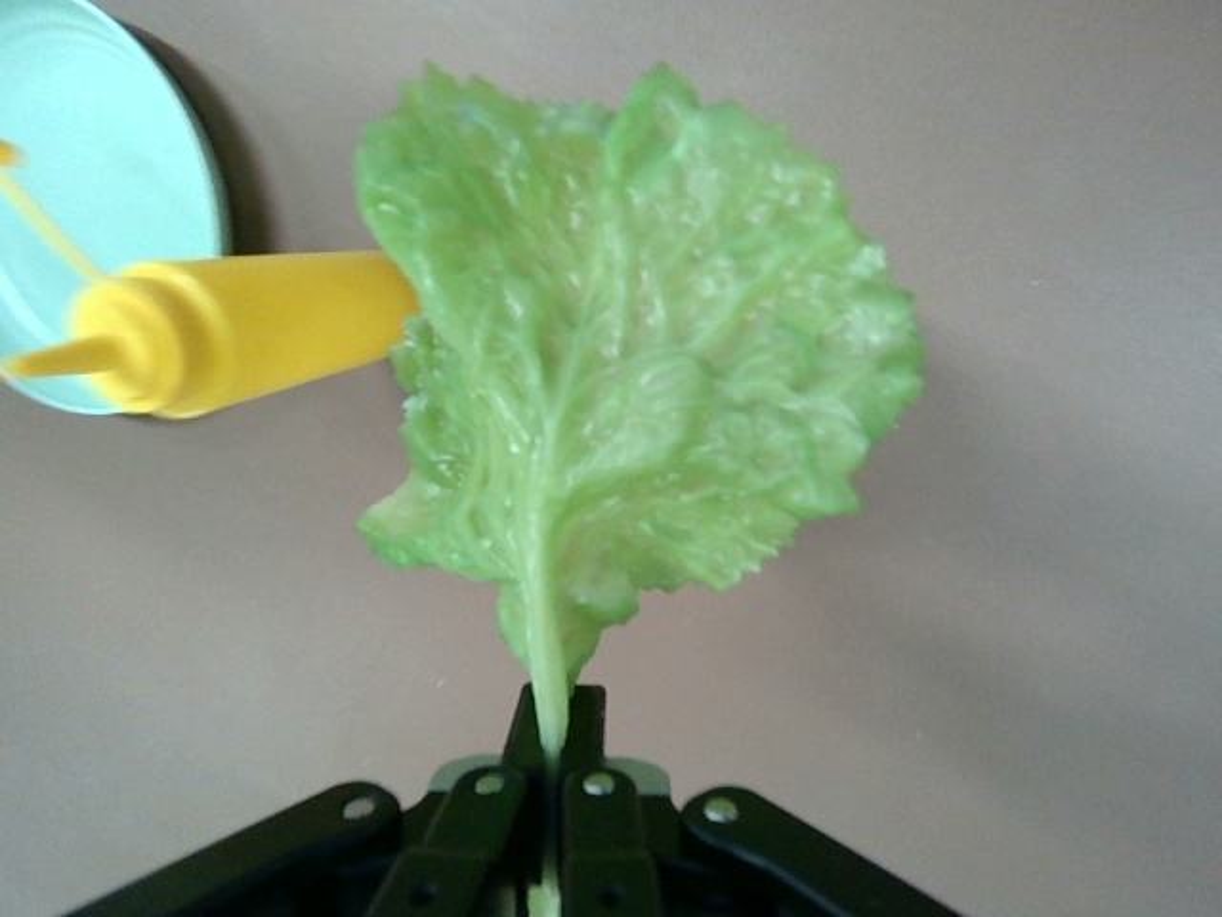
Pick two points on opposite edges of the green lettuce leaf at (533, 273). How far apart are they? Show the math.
Physical size ≈ 12.3 cm
Endpoints: (400, 109), (764, 557)
Size in the image = √((764 − 400)² + (557 − 109)²) = 577 px
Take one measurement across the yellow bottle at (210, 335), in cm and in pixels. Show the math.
Physical size ≈ 4.5 cm
Endpoints: (205, 260), (215, 407)
Size in the image = √((215 − 205)² + (407 − 260)²) = 147 px
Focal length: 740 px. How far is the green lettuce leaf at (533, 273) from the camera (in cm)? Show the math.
Distance from the camera = focal length × physical size ÷ size in the image = 740 × 12.3 ÷ 577 = 15.8 cm
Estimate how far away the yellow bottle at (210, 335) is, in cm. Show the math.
Distance from the camera = focal length × physical size ÷ size in the image = 740 × 4.5 ÷ 147 = 22.7 cm
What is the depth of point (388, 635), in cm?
40.1
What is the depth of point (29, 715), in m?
0.507
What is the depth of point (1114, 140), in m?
0.254
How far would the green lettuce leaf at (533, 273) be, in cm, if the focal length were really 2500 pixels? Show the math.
Distance from the camera = focal length × physical size ÷ size in the image = 2500 × 12.3 ÷ 577 = 53.3 cm
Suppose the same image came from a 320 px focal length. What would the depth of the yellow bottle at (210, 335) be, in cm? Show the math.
Distance from the camera = focal length × physical size ÷ size in the image = 320 × 4.5 ÷ 147 = 9.8 cm
